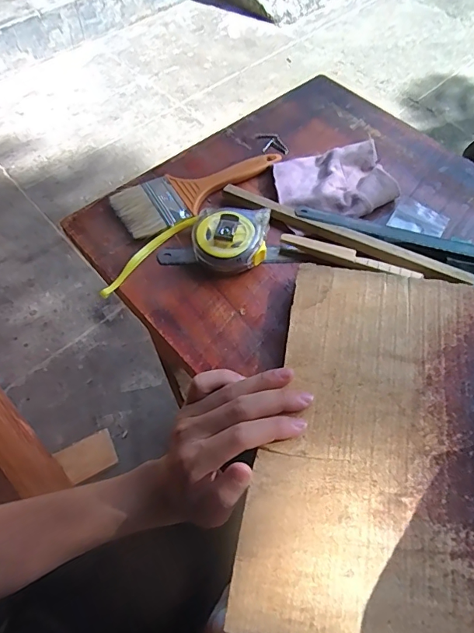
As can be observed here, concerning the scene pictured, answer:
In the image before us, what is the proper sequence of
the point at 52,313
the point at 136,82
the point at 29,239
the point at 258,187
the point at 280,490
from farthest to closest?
the point at 136,82 > the point at 29,239 > the point at 52,313 > the point at 258,187 > the point at 280,490

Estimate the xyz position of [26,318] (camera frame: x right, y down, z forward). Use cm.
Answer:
(-68.9, 0.6, 141.7)

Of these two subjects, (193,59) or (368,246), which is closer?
(368,246)

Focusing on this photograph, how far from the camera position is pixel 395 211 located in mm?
450

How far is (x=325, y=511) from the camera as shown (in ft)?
0.972

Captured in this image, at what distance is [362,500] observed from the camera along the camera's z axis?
299 millimetres

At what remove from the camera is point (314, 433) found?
321mm

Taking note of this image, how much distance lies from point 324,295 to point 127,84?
2.012 m

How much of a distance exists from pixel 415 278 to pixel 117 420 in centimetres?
102.2

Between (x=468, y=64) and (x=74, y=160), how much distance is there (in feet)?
6.078

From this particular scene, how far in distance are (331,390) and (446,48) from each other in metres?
2.388

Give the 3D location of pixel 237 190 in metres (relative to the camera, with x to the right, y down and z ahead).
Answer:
(0.000, -0.133, 0.457)

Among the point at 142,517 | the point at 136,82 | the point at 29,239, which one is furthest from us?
the point at 136,82

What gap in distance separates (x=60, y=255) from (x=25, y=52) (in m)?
1.150

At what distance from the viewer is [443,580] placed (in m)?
0.274

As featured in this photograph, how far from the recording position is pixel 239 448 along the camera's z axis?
12.13 inches

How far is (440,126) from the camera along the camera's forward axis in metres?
1.842

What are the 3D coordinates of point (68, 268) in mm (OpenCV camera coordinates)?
(-584, -166, 1505)

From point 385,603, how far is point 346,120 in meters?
0.500

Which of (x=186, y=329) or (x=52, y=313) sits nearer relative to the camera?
(x=186, y=329)

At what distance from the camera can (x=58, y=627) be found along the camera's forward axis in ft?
1.527

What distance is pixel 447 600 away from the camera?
26.8cm

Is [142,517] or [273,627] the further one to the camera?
[142,517]
